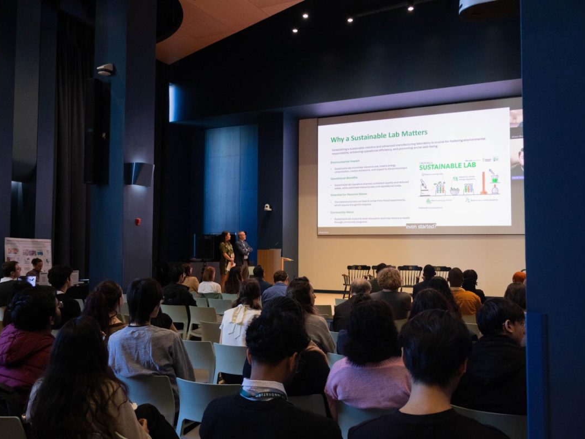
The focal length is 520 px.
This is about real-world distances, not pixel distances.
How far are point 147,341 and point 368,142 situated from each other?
9.31 m

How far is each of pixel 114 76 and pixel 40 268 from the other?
3304 millimetres

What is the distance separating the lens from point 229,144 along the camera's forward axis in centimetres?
1356

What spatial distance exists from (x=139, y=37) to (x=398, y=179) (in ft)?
18.8

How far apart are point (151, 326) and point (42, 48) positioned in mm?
8931

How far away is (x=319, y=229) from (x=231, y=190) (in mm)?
2774

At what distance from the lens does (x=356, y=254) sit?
11.7 meters

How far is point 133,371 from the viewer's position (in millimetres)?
2587

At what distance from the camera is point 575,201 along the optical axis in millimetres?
1680

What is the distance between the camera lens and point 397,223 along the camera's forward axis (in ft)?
36.4

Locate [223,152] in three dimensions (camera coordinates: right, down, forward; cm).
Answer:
(-180, -174, 1366)

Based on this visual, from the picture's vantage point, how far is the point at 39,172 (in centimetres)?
948

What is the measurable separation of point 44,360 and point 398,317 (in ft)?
10.3

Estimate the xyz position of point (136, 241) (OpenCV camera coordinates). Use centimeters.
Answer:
(-255, 36, 855)

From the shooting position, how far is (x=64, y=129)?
10.9 m

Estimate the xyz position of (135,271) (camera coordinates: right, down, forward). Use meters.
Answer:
(-2.55, 0.84, 8.49)

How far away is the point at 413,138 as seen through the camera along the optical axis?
35.9 ft

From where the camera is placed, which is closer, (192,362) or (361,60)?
(192,362)

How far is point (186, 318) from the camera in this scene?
16.6 feet

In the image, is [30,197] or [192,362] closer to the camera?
[192,362]

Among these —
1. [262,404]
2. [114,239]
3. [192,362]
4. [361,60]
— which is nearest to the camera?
[262,404]

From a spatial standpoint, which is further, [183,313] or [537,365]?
[183,313]

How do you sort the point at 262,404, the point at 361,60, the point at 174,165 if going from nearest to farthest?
the point at 262,404, the point at 361,60, the point at 174,165
